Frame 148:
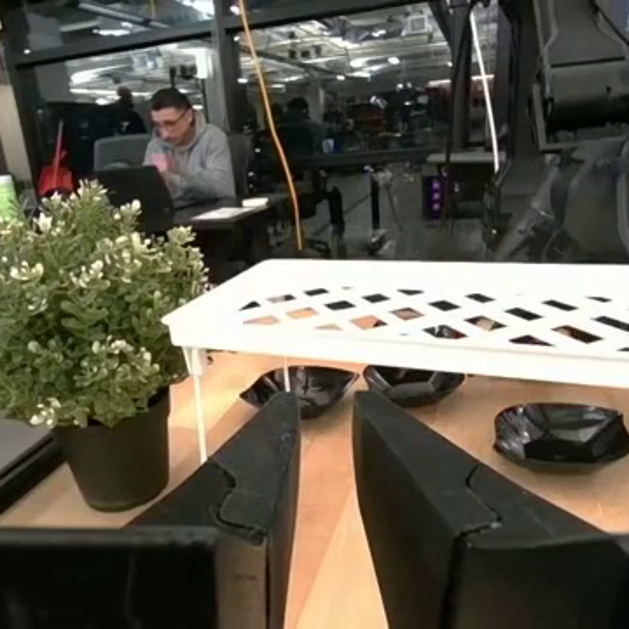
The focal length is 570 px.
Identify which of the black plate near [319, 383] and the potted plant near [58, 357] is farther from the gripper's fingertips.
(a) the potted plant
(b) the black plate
b
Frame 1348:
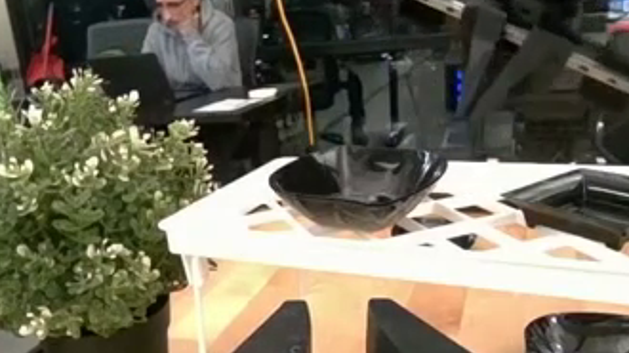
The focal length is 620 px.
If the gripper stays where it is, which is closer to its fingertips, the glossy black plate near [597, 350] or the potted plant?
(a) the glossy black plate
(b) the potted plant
b
